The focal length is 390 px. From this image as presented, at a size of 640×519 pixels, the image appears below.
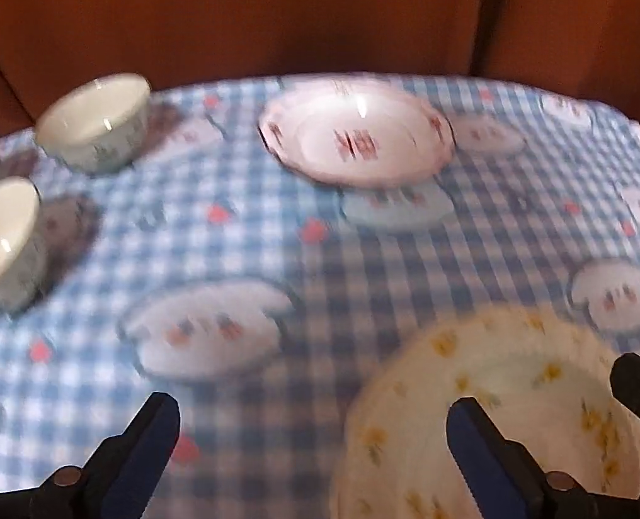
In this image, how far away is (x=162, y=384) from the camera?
8.80 inches

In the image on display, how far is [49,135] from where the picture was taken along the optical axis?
306mm

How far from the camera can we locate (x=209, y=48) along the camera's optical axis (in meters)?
0.399

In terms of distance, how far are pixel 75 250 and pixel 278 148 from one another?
196 mm

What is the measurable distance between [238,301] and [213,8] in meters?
0.331

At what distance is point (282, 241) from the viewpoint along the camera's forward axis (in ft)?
0.963

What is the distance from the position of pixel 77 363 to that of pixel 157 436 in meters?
0.189

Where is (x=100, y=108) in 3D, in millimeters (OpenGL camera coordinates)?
(-232, 168, -345)

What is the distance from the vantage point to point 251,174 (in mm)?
341

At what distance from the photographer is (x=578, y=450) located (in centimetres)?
18.3

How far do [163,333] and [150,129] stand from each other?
0.858 feet

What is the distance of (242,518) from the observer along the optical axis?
0.580 feet

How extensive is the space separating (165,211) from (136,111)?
0.321ft

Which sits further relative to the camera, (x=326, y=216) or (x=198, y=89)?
(x=198, y=89)

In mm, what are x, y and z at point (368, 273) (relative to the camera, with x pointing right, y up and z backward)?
(35, -10, -277)

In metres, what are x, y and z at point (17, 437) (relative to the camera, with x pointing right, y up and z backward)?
(-0.215, -0.121, -0.189)

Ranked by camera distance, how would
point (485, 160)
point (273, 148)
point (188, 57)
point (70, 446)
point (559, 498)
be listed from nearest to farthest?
point (559, 498) < point (70, 446) < point (273, 148) < point (485, 160) < point (188, 57)

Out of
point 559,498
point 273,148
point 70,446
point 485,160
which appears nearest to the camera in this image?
point 559,498

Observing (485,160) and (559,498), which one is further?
(485,160)

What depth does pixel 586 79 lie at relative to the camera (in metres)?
0.444

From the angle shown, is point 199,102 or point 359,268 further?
point 199,102

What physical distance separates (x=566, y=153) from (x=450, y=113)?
6.01 inches

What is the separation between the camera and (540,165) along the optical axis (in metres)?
0.368
